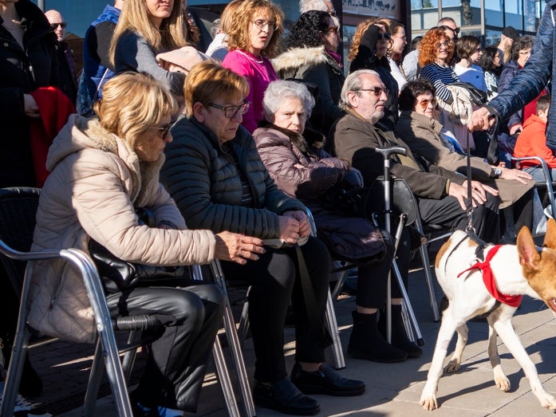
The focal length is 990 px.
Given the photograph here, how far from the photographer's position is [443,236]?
6249mm

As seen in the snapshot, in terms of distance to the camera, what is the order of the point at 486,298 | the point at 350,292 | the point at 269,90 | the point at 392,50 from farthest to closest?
the point at 392,50 → the point at 350,292 → the point at 269,90 → the point at 486,298

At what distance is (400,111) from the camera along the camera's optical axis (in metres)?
7.46

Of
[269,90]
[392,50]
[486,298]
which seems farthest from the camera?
[392,50]

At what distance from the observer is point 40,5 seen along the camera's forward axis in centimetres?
1093

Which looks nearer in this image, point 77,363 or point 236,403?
point 236,403

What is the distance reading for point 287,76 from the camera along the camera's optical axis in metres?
6.75

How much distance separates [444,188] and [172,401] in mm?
2864

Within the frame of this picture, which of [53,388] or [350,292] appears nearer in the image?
[53,388]

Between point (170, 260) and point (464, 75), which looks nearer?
point (170, 260)

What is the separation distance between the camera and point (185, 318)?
3.70 metres

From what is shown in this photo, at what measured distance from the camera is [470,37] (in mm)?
10136

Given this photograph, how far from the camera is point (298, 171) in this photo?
5278mm

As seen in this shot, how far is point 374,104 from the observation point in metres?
6.19

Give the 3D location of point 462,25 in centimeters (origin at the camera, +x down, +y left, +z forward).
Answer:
(-382, -385, 2052)

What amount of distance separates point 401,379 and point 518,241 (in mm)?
1080

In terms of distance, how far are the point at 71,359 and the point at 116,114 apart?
2.05 metres

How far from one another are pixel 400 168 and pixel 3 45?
102 inches

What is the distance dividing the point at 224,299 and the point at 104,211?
582mm

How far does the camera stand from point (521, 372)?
201 inches

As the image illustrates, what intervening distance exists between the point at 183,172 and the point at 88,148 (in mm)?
589

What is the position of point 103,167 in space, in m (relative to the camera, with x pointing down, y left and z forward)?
(-0.15, 0.66, 3.80)

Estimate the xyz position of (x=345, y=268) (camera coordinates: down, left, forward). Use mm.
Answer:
(319, -358, 5313)
